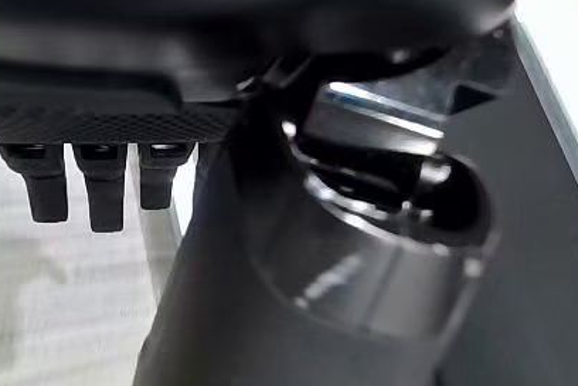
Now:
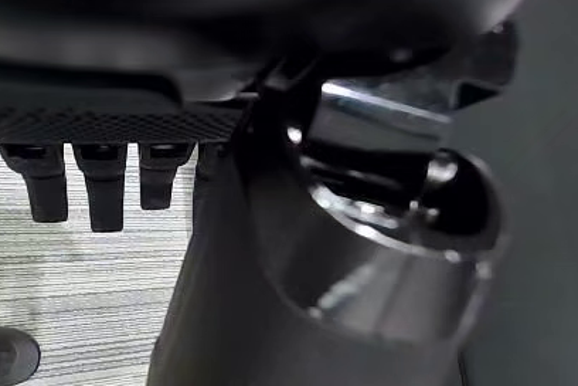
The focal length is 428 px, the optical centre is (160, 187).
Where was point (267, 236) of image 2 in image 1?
on the gripper
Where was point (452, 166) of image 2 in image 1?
on the gripper
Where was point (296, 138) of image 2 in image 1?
moved
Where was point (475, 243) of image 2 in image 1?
on the gripper
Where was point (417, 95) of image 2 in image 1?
moved
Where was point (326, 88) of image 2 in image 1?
moved
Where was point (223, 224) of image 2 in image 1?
on the gripper
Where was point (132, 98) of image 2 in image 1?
on the gripper
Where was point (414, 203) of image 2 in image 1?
on the gripper
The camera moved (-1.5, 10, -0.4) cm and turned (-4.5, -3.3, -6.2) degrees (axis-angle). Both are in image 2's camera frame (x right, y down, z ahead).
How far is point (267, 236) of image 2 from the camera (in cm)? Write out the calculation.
Match in image 1: it moves with the camera, so can't triangulate
Depth by eye ≈ 6.7 cm
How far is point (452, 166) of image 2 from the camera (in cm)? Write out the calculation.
Match in image 1: it moves with the camera, so can't triangulate
Depth by eye ≈ 6.8 cm
